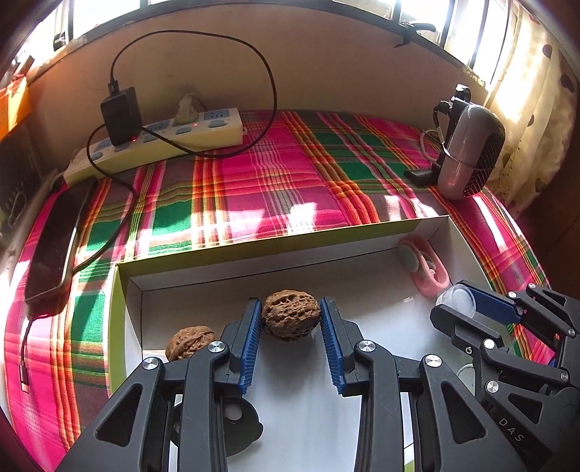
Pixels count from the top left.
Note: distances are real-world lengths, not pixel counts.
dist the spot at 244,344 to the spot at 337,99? 40.9 cm
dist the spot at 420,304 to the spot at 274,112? 32.6 cm
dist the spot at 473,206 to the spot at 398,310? 24.3 cm
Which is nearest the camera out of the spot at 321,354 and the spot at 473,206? the spot at 321,354
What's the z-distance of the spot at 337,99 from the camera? 33.4 cm
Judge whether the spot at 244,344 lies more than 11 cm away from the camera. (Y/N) N
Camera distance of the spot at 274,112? 30.6 cm
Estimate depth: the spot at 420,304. 14.1 cm
